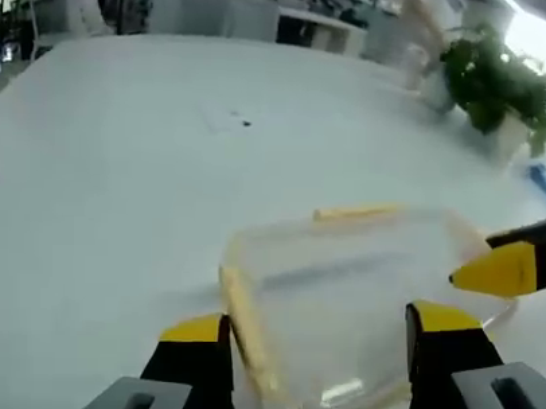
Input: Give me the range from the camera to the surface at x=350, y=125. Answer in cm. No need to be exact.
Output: 44 centimetres.
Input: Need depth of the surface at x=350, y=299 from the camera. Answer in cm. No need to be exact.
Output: 18 centimetres.
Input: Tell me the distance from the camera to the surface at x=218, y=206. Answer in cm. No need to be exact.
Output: 26 centimetres.
